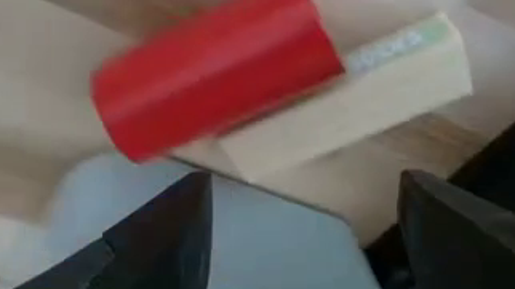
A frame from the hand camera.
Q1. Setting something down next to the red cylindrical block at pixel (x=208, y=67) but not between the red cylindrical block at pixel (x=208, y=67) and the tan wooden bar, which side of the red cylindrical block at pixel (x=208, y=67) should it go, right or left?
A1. left

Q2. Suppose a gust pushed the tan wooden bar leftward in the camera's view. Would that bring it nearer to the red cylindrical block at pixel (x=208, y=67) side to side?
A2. yes

